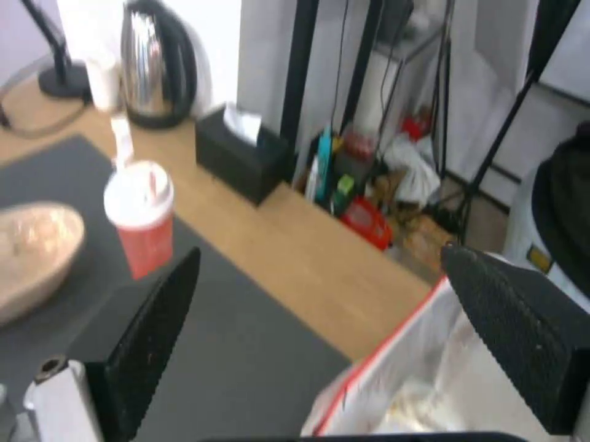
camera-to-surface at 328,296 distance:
62 cm
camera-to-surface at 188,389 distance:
46 cm
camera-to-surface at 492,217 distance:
235 cm
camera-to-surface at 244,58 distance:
75 cm
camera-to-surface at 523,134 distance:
223 cm
